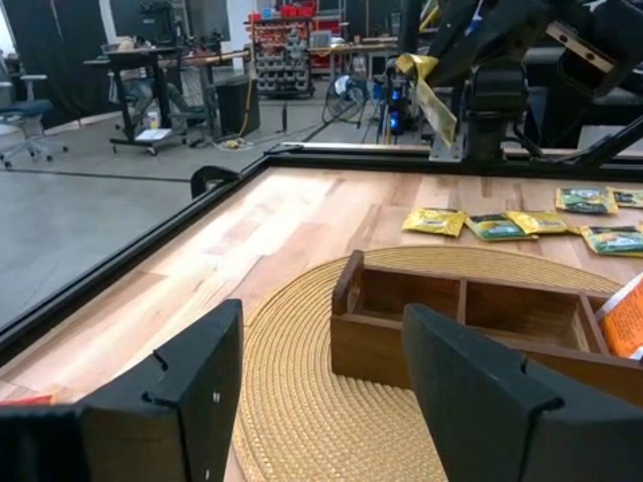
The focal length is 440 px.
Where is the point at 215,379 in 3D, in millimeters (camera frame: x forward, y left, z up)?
(73, 18, -24)

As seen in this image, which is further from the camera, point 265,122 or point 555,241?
point 265,122

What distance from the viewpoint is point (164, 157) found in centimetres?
393.1

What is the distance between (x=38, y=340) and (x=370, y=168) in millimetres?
540

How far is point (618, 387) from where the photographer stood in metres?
0.258

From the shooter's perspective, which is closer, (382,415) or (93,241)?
(382,415)

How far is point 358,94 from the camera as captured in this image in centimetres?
437.2

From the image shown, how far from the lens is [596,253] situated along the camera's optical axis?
1.524 ft

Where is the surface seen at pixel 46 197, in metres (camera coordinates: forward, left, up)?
(3.152, 2.106, 0.333)

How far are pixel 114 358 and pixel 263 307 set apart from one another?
0.412 ft

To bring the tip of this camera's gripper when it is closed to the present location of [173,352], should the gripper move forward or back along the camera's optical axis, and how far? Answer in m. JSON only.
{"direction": "back", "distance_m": 0.037}

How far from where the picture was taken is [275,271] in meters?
0.434

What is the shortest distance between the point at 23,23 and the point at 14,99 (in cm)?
77.4

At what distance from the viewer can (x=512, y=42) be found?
28.7cm

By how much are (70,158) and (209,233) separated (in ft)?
14.402

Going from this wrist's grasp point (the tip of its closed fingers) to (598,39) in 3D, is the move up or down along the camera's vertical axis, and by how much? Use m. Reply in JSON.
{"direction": "up", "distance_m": 0.146}

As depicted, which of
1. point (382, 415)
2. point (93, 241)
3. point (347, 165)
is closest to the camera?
point (382, 415)

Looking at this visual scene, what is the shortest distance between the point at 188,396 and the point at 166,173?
3.711 meters

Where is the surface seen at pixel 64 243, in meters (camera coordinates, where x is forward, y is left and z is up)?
(2.408, 1.494, -0.012)

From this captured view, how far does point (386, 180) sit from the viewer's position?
68.3 cm

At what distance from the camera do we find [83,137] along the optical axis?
15.959 ft

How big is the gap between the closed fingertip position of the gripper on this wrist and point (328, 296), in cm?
28.5

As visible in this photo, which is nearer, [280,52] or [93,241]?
[93,241]

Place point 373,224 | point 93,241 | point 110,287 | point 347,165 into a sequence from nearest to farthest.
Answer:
point 110,287 < point 373,224 < point 347,165 < point 93,241

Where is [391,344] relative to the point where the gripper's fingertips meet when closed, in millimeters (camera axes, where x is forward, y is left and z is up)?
(179, -44, -48)

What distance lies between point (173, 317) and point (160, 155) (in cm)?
397.8

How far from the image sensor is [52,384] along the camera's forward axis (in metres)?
0.287
